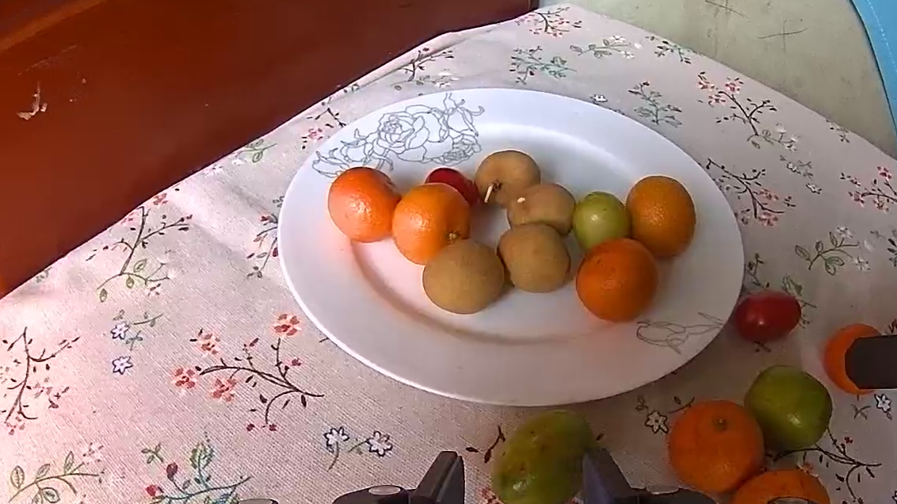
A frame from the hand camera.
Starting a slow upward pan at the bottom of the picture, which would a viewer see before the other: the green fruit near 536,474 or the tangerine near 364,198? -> The green fruit
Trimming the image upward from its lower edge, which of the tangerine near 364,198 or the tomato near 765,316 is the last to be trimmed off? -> The tangerine
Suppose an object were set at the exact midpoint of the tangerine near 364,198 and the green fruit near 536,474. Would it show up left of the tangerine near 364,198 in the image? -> No
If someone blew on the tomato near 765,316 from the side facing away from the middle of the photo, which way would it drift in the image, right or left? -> Left
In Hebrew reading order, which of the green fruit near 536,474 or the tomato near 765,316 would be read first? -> The tomato
